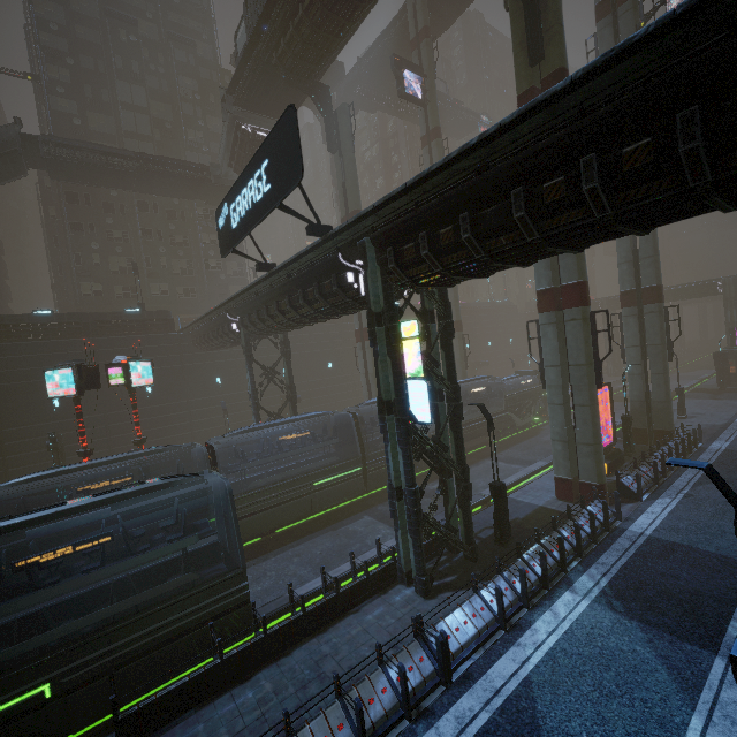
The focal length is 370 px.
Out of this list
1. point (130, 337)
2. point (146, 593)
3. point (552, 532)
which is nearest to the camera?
point (146, 593)

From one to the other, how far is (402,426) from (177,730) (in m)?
9.23

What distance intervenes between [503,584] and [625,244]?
74.0 ft

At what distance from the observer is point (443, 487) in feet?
47.0

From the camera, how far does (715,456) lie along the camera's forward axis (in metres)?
21.0

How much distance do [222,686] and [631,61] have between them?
15568 mm

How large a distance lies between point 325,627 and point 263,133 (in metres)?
36.1

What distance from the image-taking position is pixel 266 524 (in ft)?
61.1

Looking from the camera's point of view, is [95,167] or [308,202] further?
[95,167]

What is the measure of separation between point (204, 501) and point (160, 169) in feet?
98.4

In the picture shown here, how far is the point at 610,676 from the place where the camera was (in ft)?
28.6

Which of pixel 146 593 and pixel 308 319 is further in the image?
pixel 308 319

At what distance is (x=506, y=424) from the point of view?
31031 millimetres

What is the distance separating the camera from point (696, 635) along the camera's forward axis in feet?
31.3

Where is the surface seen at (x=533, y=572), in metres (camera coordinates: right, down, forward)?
(5.42, 6.71, 12.09)

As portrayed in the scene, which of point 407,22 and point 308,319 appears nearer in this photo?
point 308,319

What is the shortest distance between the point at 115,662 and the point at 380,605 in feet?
24.0

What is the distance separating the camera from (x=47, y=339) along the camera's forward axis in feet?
90.3

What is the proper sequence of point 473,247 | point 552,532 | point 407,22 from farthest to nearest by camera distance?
point 407,22
point 552,532
point 473,247

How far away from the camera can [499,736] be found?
25.2 ft

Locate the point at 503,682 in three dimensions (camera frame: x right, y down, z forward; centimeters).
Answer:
(326, 756, 888)

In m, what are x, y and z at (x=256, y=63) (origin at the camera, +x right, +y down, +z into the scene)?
(-7.95, -21.57, 26.09)

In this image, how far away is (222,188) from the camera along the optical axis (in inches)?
1448
